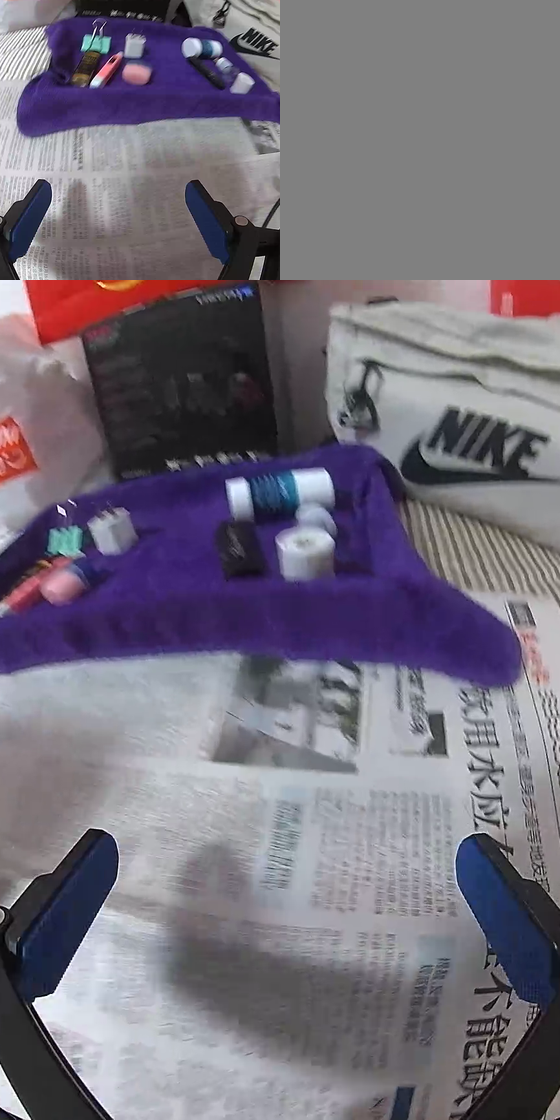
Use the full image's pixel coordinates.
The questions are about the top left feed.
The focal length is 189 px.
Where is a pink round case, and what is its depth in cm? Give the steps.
Location: (136, 73)
Edge pixels: (122, 72), (150, 77)
Span in the image = √((150 − 122)² + (77 − 72)²) = 28 px
Real span ≈ 3.5 cm
Distance = focal length × real span ÷ span in the image = 189 × 3.5 ÷ 28 = 23.6 cm
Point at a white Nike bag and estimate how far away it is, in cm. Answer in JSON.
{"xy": [254, 34], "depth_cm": 29.7}
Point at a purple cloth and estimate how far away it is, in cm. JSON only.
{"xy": [137, 105], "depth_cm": 18.1}
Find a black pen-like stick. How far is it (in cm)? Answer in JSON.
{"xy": [209, 72], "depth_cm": 26.2}
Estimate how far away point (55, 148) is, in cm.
16.6
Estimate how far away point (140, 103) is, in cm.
18.0
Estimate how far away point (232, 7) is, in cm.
29.0
